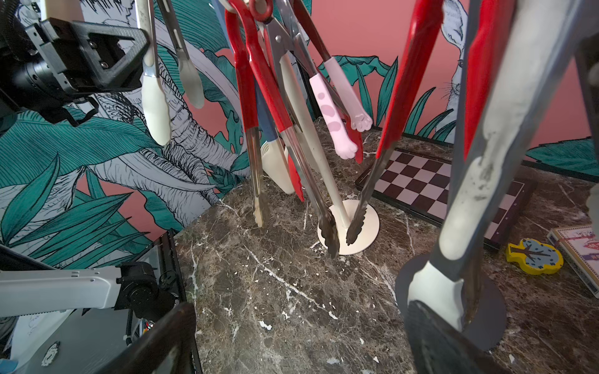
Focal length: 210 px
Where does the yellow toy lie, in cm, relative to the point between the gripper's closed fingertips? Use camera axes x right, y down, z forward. (35.3, 3.9, 21.1)
